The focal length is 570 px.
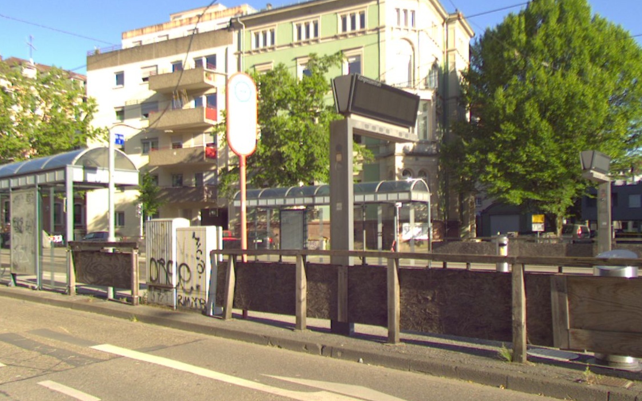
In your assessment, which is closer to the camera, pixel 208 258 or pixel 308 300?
pixel 308 300

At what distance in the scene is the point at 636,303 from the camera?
4.97 metres

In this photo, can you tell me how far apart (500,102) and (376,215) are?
32.7ft

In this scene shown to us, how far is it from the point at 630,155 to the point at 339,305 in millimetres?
30769

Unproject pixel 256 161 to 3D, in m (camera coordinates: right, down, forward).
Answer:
(-3.91, -2.26, 34.49)

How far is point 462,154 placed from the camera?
3343 cm

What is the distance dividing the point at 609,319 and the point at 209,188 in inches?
1460

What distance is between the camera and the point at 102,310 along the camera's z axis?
368 inches

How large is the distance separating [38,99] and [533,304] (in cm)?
4898

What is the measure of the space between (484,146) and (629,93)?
10003 mm

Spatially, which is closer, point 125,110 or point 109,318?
point 109,318

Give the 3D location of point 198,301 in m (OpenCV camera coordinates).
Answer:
(-1.90, 1.52, 8.71)

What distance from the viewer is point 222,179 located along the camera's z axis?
112 ft

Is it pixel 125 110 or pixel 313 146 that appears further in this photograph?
pixel 125 110

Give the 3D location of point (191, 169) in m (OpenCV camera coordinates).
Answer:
(-9.66, -2.25, 42.35)

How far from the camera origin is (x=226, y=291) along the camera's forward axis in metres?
8.19

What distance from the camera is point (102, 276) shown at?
410 inches

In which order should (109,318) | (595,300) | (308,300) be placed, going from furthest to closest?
(109,318), (308,300), (595,300)

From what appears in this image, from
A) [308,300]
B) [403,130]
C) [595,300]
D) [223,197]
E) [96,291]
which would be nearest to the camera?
[595,300]

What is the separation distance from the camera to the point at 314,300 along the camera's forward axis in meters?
7.28

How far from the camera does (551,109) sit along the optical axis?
2864 centimetres

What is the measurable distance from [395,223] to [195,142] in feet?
84.4

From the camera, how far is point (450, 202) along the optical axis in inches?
1595
